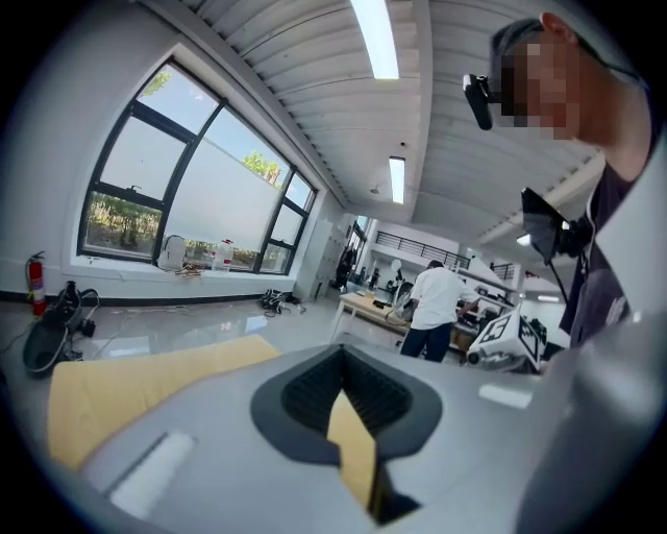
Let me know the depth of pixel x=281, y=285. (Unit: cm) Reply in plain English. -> Relative to the camera, pixel x=281, y=285 sits at a depth of 296.5 centimeters.
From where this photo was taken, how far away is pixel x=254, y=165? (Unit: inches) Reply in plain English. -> The camera sees pixel x=254, y=165 at a depth of 77.7 inches.
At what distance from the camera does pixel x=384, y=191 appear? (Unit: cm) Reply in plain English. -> The range from the camera to pixel x=384, y=191 is 304.0 centimeters.
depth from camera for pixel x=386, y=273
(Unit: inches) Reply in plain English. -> Pixel x=386, y=273 has a depth from the camera of 185.5 inches.
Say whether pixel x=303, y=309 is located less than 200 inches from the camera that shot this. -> yes
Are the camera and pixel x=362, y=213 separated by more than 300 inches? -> no
